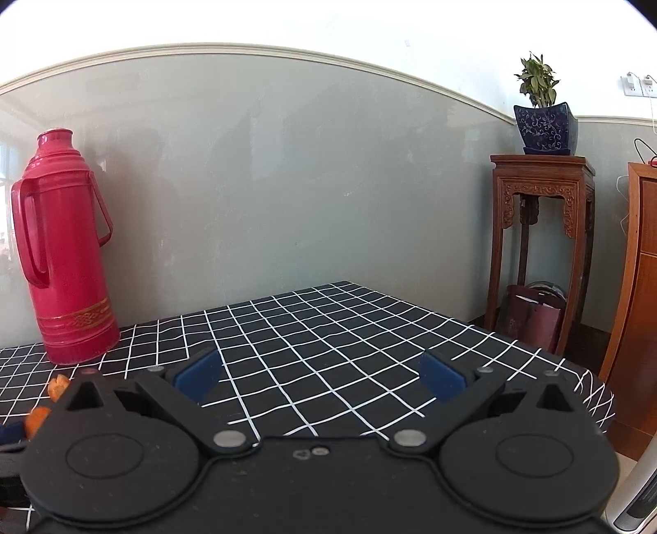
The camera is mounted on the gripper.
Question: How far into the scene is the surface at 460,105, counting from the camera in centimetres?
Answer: 81.2 cm

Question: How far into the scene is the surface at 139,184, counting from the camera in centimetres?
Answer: 46.6 cm

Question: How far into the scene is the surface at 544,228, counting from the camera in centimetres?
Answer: 94.8 cm

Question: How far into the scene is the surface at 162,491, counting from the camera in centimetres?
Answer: 3.7 cm

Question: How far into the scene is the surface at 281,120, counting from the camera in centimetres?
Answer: 56.9 cm

